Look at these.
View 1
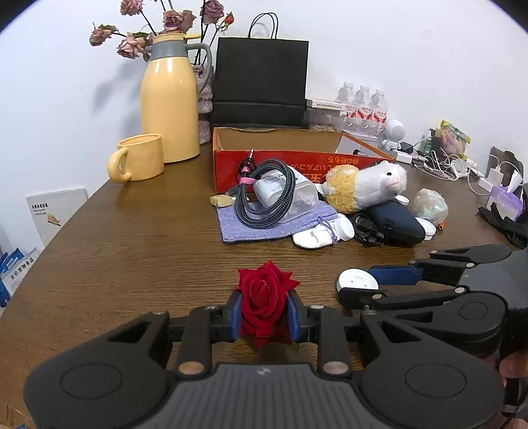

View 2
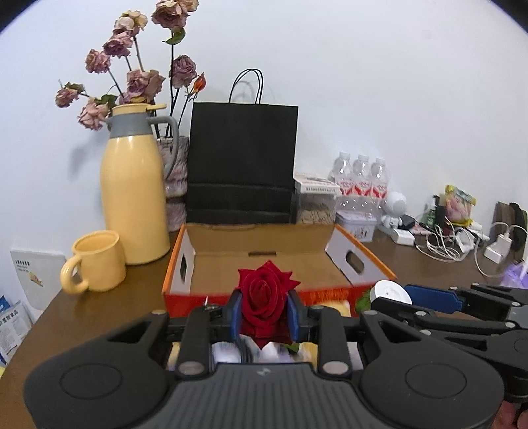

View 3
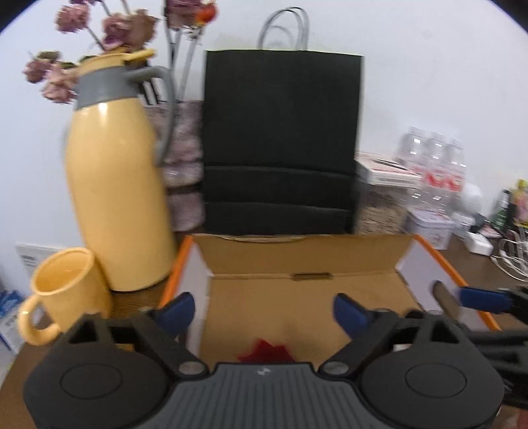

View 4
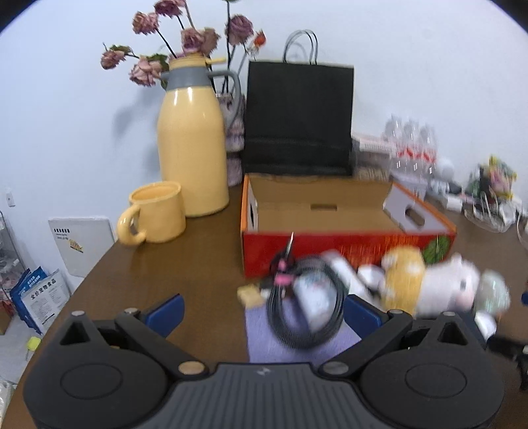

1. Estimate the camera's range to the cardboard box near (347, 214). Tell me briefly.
Approximately 19.3 inches.
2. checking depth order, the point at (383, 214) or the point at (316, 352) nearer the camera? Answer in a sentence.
That's the point at (316, 352).
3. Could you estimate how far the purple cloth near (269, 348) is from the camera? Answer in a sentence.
I'd estimate 8.7 inches.
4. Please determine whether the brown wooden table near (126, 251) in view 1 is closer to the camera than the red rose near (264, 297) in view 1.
Nope
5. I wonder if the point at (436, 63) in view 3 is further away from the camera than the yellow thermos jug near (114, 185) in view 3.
Yep
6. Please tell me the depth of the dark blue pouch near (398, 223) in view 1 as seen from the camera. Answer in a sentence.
The depth is 10.5 inches.
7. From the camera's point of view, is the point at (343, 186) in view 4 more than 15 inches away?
Yep
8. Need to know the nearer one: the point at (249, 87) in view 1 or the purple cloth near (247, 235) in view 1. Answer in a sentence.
The purple cloth near (247, 235) in view 1 is nearer.
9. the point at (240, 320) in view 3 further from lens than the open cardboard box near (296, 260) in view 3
Nope
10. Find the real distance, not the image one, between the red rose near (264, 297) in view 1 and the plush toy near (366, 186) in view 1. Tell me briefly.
Estimated: 8.9 inches.
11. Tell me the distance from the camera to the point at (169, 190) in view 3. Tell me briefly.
About 16.1 inches.
